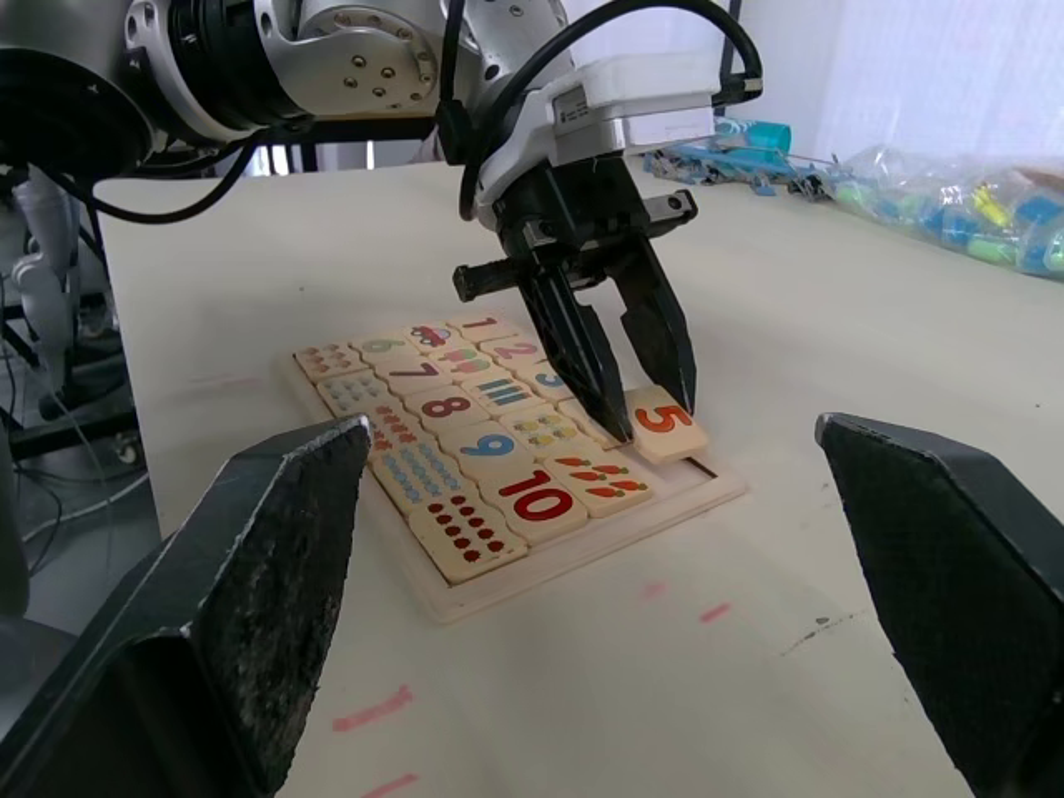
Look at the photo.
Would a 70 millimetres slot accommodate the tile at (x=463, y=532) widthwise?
Yes
